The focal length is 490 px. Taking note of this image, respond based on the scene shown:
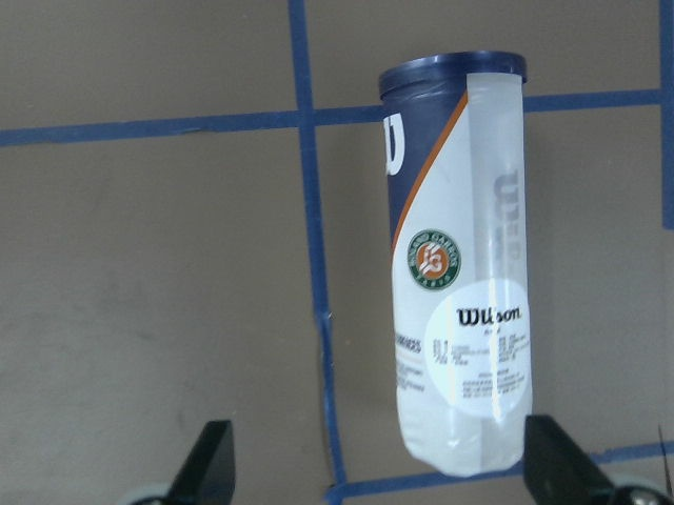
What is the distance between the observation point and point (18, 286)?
0.292m

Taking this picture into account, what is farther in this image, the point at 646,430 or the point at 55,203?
the point at 646,430

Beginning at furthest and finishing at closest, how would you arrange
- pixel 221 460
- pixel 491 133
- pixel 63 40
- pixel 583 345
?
1. pixel 583 345
2. pixel 63 40
3. pixel 491 133
4. pixel 221 460

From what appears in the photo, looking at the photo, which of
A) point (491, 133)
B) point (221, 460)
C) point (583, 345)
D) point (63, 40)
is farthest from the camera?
point (583, 345)

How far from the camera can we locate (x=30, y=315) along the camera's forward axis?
11.59 inches

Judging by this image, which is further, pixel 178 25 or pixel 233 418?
pixel 233 418

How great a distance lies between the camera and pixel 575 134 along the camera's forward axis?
0.313 metres

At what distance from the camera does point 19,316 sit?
294 mm

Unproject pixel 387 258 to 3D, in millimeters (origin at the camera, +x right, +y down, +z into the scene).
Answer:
(31, 3, 312)

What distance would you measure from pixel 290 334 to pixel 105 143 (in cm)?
16.0

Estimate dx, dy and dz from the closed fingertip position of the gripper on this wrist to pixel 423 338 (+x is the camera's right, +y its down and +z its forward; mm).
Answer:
(32, -14, 94)

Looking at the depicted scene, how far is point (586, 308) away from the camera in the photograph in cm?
32.5

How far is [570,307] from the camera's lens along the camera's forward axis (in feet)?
1.064

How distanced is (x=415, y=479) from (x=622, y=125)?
26.9 centimetres

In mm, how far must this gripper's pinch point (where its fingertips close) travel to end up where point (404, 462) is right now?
187

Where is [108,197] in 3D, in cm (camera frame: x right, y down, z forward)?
(-13.7, -3.4, 29.2)

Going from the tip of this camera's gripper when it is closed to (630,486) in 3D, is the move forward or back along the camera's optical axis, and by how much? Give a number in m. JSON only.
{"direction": "back", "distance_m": 0.055}

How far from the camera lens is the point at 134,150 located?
29.1 centimetres

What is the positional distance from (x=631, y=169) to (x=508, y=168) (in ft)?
0.434

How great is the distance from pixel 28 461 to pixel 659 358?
0.419 m

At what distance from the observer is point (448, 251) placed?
24.5cm

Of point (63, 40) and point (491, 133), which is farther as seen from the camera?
point (63, 40)

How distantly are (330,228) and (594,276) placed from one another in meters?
0.178

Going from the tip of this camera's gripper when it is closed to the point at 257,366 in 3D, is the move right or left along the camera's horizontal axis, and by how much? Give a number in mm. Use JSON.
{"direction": "left", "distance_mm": 63}

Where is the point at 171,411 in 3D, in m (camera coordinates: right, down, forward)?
(-0.105, 0.100, 0.308)

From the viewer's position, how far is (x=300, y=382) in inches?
12.35

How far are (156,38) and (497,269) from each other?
23.3cm
